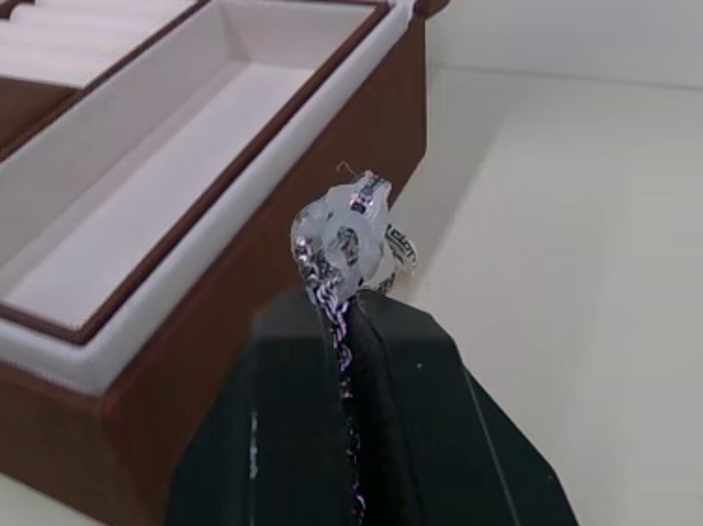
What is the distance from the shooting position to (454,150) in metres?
0.275

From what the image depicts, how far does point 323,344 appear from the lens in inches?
2.98

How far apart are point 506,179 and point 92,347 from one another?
17.0cm

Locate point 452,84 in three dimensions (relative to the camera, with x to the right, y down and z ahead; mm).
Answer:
(42, -75, 312)

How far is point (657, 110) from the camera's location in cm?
28.3

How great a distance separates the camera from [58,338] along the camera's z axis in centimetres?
13.1

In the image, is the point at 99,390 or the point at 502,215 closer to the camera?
the point at 99,390

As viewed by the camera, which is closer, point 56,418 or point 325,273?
point 325,273

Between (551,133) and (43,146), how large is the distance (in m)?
0.181

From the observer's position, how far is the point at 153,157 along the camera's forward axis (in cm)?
21.2

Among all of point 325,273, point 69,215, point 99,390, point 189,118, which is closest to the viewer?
point 325,273

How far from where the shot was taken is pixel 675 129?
0.895 ft

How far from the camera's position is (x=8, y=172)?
0.582 feet

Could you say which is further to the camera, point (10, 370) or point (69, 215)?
point (69, 215)

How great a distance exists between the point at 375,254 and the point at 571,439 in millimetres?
98

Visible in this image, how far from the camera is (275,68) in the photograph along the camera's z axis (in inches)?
9.97

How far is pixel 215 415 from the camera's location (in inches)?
2.76

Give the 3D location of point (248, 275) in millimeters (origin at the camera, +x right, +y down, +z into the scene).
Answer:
(-23, 3, 164)

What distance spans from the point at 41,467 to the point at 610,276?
161mm

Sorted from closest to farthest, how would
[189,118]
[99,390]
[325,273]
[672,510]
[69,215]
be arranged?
1. [325,273]
2. [99,390]
3. [672,510]
4. [69,215]
5. [189,118]

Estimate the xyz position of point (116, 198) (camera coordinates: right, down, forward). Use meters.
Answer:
(-0.065, -0.018, 0.195)

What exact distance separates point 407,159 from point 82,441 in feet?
0.500

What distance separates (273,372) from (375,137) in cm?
15.9
